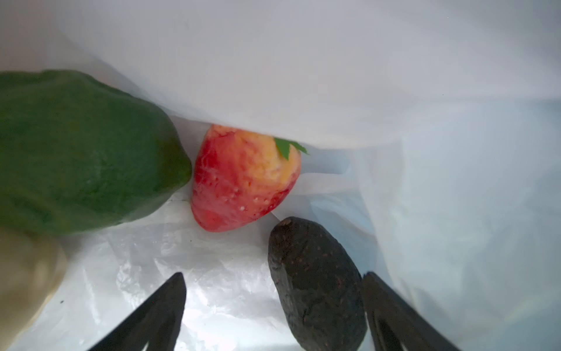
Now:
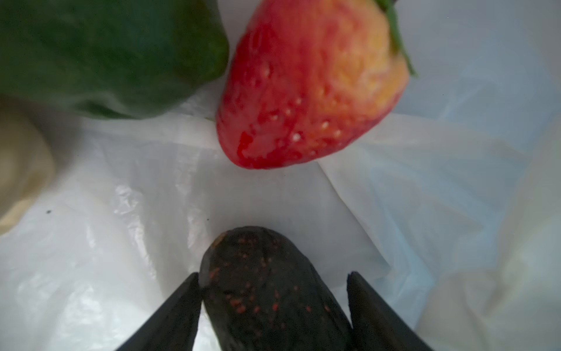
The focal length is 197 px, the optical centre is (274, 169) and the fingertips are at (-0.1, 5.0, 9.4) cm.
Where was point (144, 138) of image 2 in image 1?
[139, 226]
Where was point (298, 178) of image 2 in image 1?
[257, 227]
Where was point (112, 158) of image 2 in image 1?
[116, 245]
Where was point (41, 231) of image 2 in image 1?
[55, 318]
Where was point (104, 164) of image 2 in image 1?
[110, 251]
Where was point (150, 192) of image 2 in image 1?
[146, 264]
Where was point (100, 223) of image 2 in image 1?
[105, 298]
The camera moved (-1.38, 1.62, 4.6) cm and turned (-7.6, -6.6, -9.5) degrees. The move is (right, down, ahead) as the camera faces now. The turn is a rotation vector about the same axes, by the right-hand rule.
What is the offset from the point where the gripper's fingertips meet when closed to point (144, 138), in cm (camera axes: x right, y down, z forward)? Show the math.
In image 1: (139, 226)
Lens distortion: small, but non-square pixels can throw off triangulation
Estimated depth ≈ 9.2 cm
Right of the camera = (x - centre x) * depth / focal length = (144 - 274) * 9.2 / 197 = -6.1 cm
Down from the camera = (y - centre y) * depth / focal length = (138 - 169) * 9.2 / 197 = -1.4 cm
Offset = (right, down, depth) - fingertips = (-6.1, -1.4, 9.2) - (-0.1, 5.0, 9.4) = (-6.0, -6.4, -0.2) cm
Would the fingertips close on that exact spot? no
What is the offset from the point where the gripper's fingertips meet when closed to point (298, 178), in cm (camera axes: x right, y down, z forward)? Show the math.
In image 1: (257, 227)
Lens distortion: small
With the camera's turn undone = (257, 227) rotated by (7.6, 6.6, 9.5) degrees = (273, 198)
Parallax in x = 273 - 298 = -25 px
Pixels from centre = 273 - 274 = -1 px
Depth = (focal length * move right - pixels from centre * move ahead) / parallax = (197 * (-1.38) - (-1) * 4.6) / (-25) = (-271.86 - (-4.6)) / (-25) = -267.26 / (-25) = 10.7 cm
Right of the camera = (x - centre x) * depth / focal length = (298 - 274) * 10.7 / 197 = 1.3 cm
Down from the camera = (y - centre y) * depth / focal length = (178 - 169) * 10.7 / 197 = 0.5 cm
Offset = (right, down, depth) - fingertips = (1.3, 0.5, 10.7) - (-0.1, 5.0, 9.4) = (1.4, -4.5, 1.3) cm
Would the fingertips close on that exact spot? no
